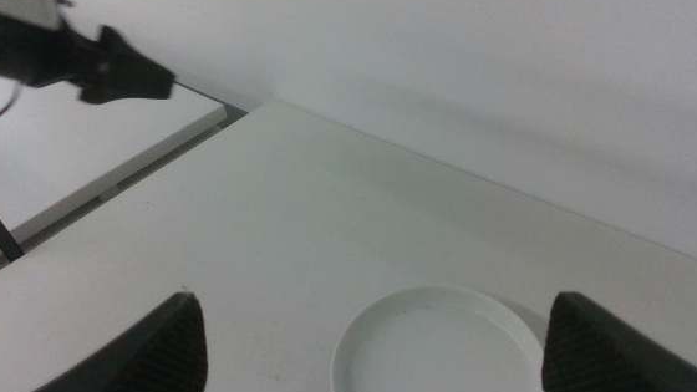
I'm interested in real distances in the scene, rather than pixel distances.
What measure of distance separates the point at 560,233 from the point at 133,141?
2.015 ft

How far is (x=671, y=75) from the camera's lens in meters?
0.507

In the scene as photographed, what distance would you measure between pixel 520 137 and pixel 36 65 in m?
0.500

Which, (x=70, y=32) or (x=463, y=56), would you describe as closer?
(x=70, y=32)

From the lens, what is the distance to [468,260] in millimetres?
625

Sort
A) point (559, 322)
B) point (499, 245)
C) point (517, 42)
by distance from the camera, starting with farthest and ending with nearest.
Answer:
point (499, 245) → point (517, 42) → point (559, 322)

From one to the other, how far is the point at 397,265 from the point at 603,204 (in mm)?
244

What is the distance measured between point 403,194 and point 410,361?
0.782 feet

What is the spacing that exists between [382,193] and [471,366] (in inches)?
10.24

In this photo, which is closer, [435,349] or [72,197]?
[435,349]

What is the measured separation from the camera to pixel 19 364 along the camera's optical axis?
1.863 feet

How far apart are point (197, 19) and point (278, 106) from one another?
0.714 feet

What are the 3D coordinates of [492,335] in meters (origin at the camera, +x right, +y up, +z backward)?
(0.139, -0.134, -0.548)

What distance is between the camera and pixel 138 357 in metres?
0.088

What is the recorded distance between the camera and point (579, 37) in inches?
21.37

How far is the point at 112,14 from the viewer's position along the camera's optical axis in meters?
1.114

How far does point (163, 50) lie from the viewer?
107.5 cm

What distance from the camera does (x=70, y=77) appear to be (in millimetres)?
393

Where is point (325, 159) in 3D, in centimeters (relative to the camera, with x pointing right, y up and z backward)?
(-3.2, 5.0, -78.0)

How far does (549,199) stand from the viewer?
690mm

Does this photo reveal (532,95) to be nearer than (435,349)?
No

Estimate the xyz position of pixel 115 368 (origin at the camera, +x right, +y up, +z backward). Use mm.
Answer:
(-35, -26, -85)

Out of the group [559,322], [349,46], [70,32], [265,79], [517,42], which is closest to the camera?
[559,322]
